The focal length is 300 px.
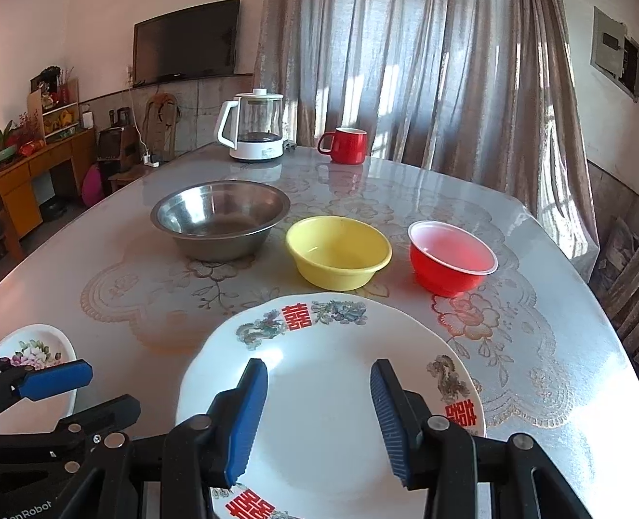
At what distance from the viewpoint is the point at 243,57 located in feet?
5.41

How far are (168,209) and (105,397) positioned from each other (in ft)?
0.82

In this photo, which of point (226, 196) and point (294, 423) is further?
point (226, 196)

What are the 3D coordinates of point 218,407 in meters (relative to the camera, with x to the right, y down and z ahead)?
(-0.032, 0.046, 0.080)

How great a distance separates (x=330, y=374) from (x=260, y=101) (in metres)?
0.63

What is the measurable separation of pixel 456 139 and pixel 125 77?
2.64 meters

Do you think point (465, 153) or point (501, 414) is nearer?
point (501, 414)

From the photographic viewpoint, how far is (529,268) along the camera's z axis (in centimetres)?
41.6

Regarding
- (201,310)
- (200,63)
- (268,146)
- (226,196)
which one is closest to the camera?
(201,310)

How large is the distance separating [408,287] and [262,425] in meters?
0.23

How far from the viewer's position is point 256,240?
32.9cm

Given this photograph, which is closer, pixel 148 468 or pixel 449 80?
pixel 148 468

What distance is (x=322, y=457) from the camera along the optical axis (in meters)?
0.16

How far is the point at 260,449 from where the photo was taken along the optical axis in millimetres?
163

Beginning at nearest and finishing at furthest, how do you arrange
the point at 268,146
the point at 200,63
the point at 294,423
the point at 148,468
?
the point at 148,468 < the point at 294,423 < the point at 268,146 < the point at 200,63

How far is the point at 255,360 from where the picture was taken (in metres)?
0.11

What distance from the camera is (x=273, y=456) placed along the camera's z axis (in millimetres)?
159

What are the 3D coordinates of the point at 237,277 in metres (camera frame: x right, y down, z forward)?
(-0.090, 0.019, 0.318)

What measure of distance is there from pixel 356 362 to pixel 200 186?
32.4 cm

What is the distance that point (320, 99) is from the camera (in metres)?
1.68

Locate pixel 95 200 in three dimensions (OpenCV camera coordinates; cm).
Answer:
(-200.8, -58.6, 208.4)

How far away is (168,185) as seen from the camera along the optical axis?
1.756ft

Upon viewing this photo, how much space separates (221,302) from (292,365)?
111 millimetres
